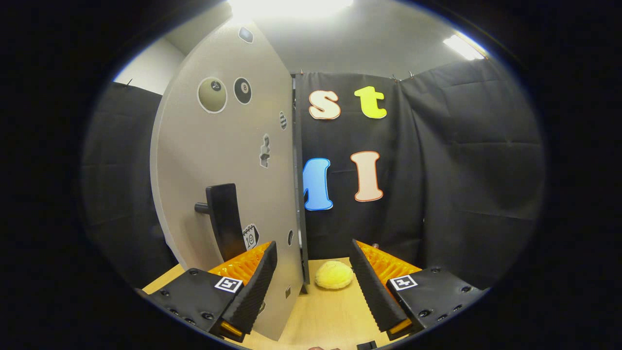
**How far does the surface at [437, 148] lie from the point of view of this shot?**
~62.2 centimetres

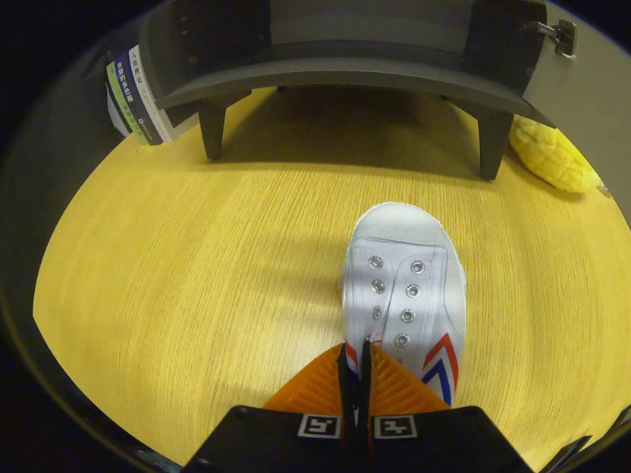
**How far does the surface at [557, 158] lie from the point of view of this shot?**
~17.6 centimetres

